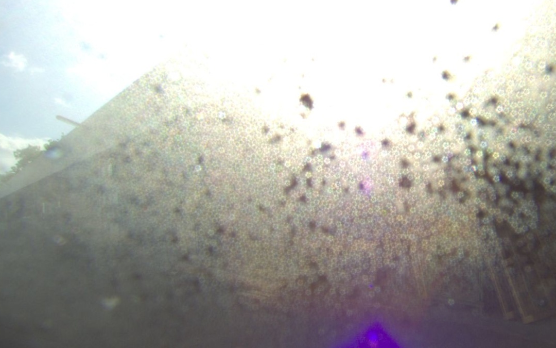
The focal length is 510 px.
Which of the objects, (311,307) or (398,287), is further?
(398,287)

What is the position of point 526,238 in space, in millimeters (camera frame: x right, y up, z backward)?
(3176, -781, -6042)

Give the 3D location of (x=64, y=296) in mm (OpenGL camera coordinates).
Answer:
(-3597, -2028, -9223)

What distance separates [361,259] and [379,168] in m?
1.91

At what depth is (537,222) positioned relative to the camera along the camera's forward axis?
6278 millimetres

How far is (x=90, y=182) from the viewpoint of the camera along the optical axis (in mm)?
26383

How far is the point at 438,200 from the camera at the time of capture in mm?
7711

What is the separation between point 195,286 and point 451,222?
4942mm

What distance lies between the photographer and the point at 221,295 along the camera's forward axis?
8515 millimetres

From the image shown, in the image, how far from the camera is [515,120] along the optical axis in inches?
700

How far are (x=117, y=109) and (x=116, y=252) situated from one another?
5787 mm

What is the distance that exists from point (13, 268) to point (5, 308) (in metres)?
6.59

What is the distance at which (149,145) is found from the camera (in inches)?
1293

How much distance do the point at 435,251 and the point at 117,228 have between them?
16.3 meters

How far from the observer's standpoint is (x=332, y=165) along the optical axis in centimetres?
1389

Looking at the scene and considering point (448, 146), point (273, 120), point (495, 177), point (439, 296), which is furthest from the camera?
point (273, 120)

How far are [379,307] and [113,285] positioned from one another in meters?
5.73

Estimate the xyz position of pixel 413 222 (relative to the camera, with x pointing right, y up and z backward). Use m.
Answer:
(2.04, -0.69, -7.42)

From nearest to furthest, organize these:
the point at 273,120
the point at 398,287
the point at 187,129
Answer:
the point at 398,287, the point at 273,120, the point at 187,129

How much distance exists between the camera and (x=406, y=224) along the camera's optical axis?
29.6 feet

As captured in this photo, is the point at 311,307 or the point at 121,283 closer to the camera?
the point at 311,307

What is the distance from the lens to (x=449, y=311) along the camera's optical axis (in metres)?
6.30

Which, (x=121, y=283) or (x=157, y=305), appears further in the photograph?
(x=121, y=283)
